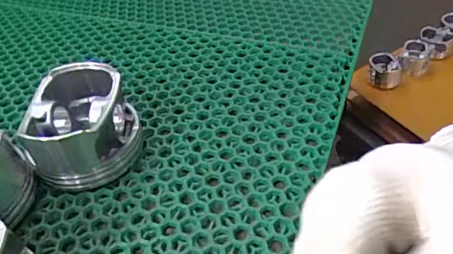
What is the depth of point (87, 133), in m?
0.248
